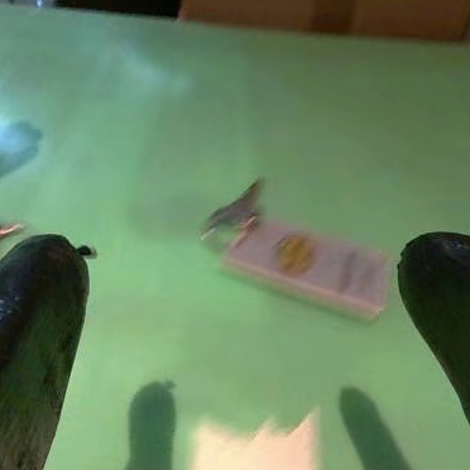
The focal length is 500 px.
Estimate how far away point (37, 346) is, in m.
0.072
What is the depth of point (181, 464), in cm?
18.9
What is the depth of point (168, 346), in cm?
22.7
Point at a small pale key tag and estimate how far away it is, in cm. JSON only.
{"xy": [336, 273], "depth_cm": 26.8}
